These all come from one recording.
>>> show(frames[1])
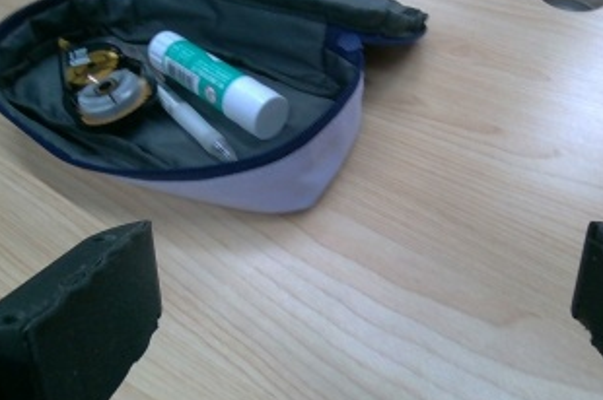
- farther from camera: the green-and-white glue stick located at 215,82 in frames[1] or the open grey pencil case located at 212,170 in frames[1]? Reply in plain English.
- The green-and-white glue stick is the farther one.
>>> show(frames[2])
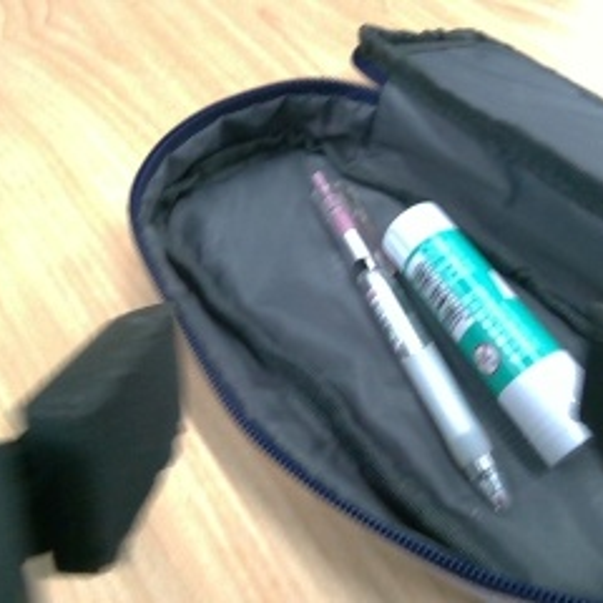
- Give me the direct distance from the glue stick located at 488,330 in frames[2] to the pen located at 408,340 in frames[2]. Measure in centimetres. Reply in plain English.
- Just about 2.7 cm.
